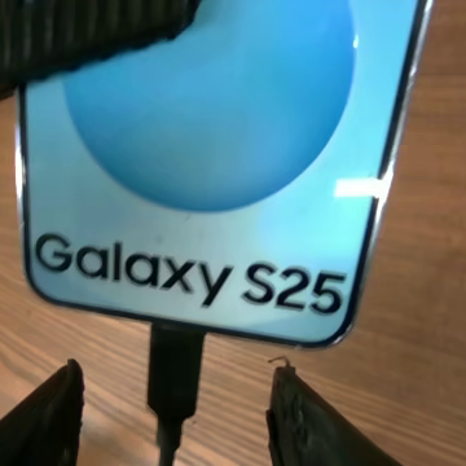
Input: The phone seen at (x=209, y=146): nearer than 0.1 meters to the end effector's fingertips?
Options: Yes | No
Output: Yes
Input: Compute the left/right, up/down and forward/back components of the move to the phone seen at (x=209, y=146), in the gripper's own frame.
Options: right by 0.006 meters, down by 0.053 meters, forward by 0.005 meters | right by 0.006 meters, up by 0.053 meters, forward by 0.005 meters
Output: right by 0.006 meters, up by 0.053 meters, forward by 0.005 meters
